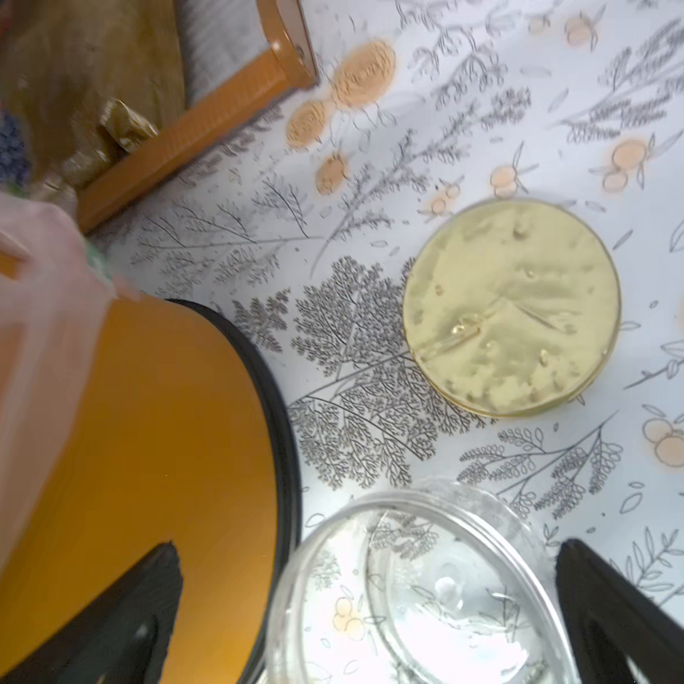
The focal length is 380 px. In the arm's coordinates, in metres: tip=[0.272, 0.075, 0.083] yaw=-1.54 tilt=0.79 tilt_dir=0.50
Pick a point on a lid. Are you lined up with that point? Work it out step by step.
Lid: at (512, 290)
Going straight down, the gripper lands at: (438, 513)
Error right in the image ≈ 0.037 m
Error up in the image ≈ 0.081 m
Image right, in the arm's axes = (cos(yaw), sin(yaw)) = (cos(-1.54), sin(-1.54)) = (0.031, -1.000)
Image up, in the arm's axes = (-sin(yaw), cos(yaw)) = (1.000, 0.031)
Move = error right × image right + error up × image up = 0.037 × (0.031, -1.000) + 0.081 × (1.000, 0.031) = (0.082, -0.034) m
Goal = tip + move = (0.272, 0.075) + (0.082, -0.034) = (0.354, 0.041) m
Length of the move = √(0.082² + (-0.034)²) = 0.089 m
Lined up (within 0.02 m)? 0.089 ≥ 0.02, so no
